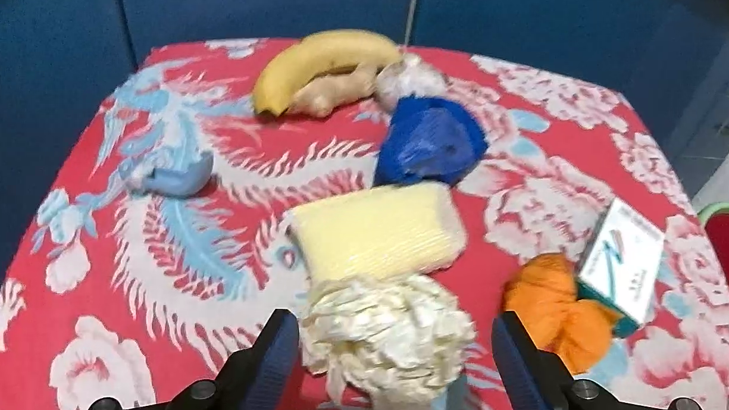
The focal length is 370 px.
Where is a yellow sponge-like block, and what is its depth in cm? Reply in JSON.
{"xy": [384, 231], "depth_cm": 18.0}
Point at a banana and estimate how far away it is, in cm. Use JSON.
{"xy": [325, 51], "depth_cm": 27.8}
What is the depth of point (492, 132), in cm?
28.0
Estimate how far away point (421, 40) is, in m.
0.463
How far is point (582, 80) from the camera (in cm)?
56.3
